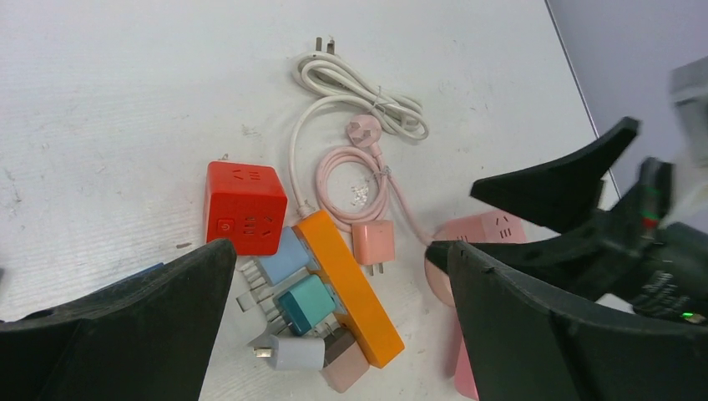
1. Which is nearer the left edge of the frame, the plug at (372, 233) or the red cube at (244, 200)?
the red cube
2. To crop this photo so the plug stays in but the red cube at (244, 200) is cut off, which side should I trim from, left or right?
left
